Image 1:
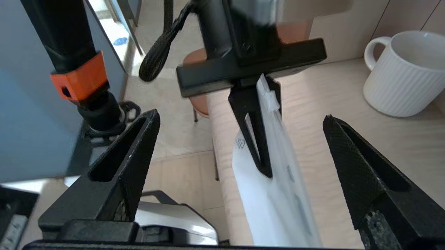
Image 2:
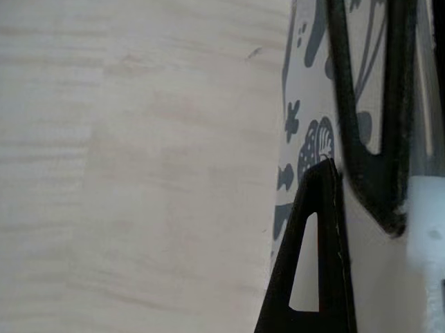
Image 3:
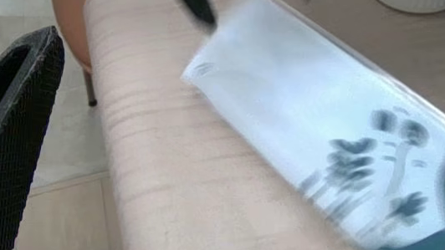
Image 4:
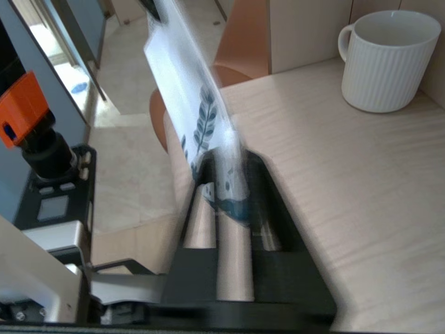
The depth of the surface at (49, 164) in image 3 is 135 cm.
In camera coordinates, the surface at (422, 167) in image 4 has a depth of 34 cm.
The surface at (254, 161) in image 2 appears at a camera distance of 27 cm.
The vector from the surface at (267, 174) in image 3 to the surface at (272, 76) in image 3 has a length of 7 cm.
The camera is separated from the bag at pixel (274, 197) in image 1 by 16 cm.
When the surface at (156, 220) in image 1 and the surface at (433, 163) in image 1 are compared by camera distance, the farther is the surface at (156, 220) in image 1.
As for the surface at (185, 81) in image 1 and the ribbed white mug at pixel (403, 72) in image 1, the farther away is the ribbed white mug at pixel (403, 72) in image 1.
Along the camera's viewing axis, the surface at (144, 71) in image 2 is 29 cm out.
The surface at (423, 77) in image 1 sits 29 cm from the camera.
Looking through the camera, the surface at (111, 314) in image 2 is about 24 cm away.
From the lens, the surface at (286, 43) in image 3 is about 39 cm away.
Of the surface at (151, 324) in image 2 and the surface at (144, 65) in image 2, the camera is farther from the surface at (144, 65) in image 2.
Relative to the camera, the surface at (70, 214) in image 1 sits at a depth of 6 cm.
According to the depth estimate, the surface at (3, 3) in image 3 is 175 cm from the camera.
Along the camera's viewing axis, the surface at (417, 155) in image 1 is 31 cm out.
